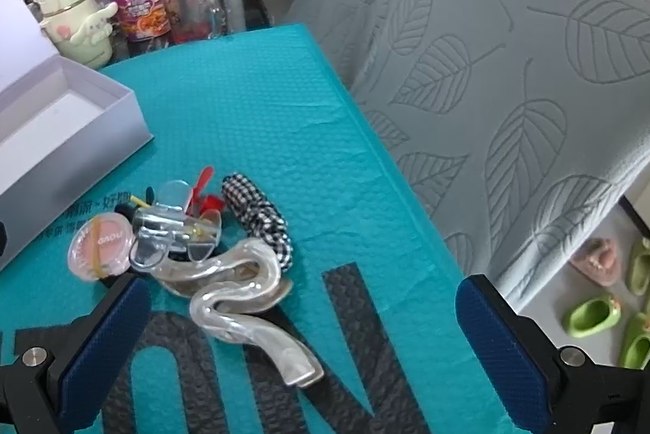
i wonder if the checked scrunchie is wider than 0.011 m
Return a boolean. true
